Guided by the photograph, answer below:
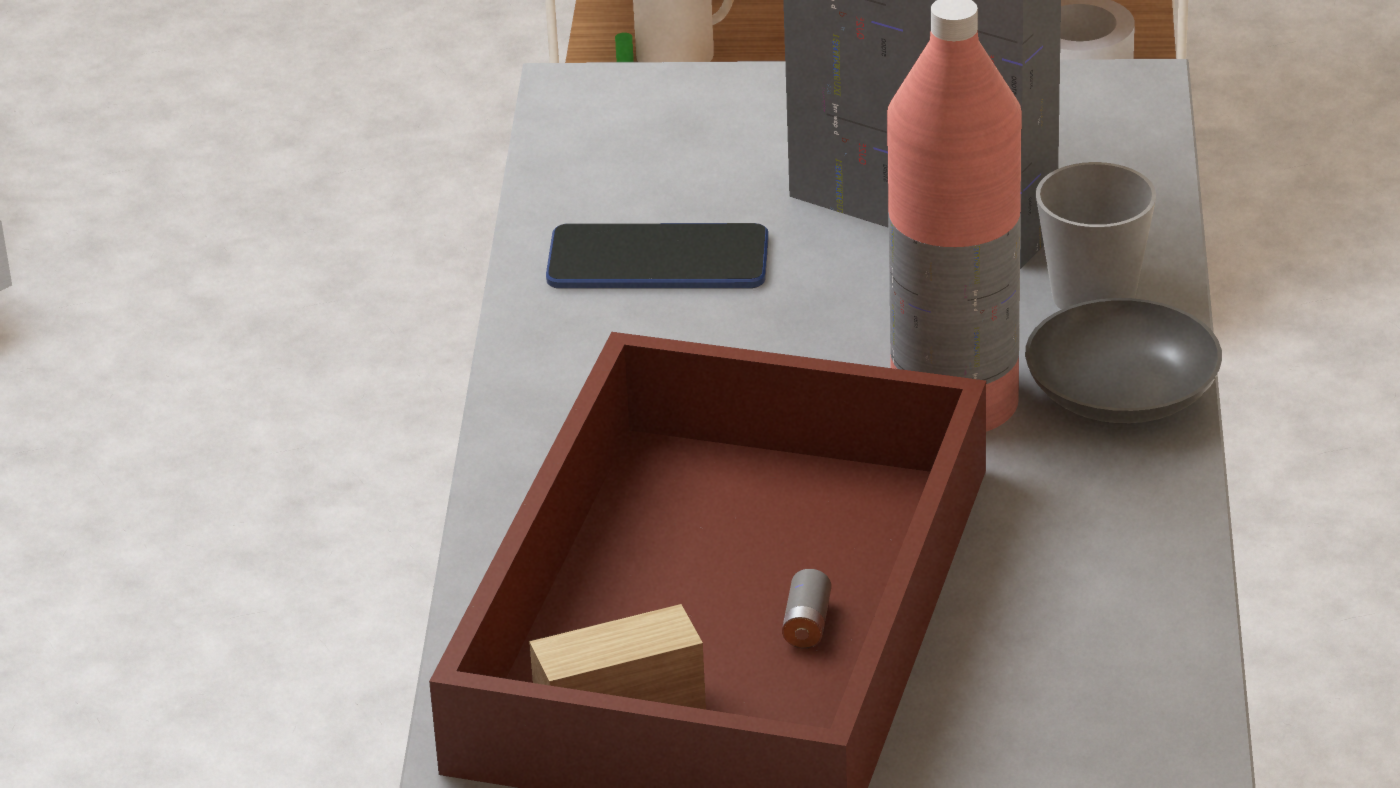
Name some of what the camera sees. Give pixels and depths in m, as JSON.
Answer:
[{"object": "battery", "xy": [806, 608], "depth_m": 2.522}, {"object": "block", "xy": [628, 659], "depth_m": 2.436}]

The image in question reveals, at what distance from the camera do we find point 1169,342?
2771mm

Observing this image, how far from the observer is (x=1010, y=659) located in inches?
99.14

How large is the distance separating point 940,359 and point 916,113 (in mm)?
185

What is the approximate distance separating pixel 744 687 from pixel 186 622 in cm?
154.2

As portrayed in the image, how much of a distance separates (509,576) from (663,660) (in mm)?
121

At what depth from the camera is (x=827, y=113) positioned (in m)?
2.901

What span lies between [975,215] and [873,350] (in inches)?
8.53

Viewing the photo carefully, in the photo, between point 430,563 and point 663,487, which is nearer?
point 663,487

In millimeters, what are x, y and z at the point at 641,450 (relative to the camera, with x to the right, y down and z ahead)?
(-40, 38, 2710)

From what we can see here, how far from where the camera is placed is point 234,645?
3.914 meters

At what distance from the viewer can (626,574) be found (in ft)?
8.528

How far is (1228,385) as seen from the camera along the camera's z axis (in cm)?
420.4

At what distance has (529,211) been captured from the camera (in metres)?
2.964

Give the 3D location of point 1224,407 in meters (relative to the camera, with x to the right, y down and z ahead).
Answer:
(0.550, 0.014, 4.172)

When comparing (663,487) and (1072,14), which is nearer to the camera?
(663,487)

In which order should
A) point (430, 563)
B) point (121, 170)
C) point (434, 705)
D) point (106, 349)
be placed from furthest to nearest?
point (121, 170)
point (106, 349)
point (430, 563)
point (434, 705)

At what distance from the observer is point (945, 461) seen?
2566mm
